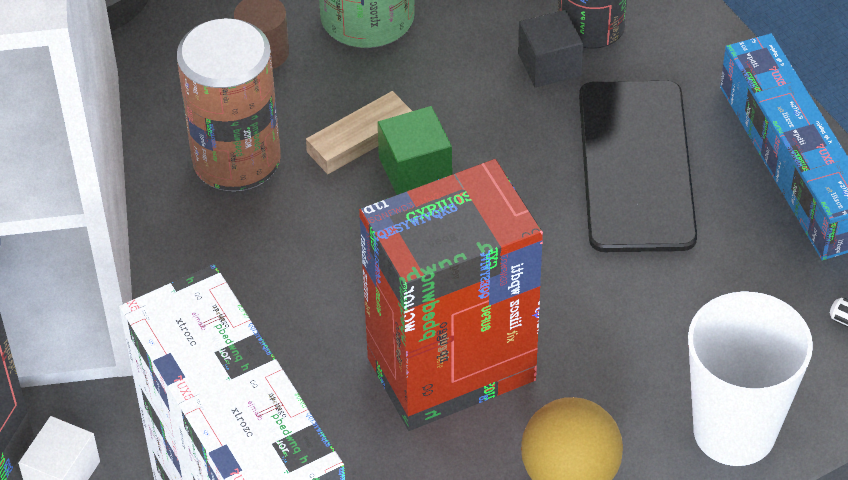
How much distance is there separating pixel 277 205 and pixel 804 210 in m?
0.383

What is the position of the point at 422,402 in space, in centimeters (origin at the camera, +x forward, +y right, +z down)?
(149.7, -0.1, 10.9)

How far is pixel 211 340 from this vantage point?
4.267ft

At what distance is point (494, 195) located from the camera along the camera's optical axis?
1429 mm

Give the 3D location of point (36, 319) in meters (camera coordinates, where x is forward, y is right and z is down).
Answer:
(1.564, -0.271, 0.056)

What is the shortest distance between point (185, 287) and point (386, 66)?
44.6 cm

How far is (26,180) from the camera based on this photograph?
142.5cm

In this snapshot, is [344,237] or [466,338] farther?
[344,237]

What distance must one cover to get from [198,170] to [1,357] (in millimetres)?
270

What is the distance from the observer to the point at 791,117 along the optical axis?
5.329 feet

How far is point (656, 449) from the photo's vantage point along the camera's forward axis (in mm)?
1506

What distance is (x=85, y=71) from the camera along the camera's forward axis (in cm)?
138.0

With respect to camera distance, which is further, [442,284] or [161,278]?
[161,278]

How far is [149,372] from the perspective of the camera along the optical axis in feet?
4.323

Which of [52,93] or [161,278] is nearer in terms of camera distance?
[52,93]

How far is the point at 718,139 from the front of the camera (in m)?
1.675

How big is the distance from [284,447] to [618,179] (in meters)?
0.474

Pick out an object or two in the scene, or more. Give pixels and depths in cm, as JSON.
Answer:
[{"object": "box", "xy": [790, 139], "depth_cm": 161.1}, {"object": "can", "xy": [229, 104], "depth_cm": 157.0}]
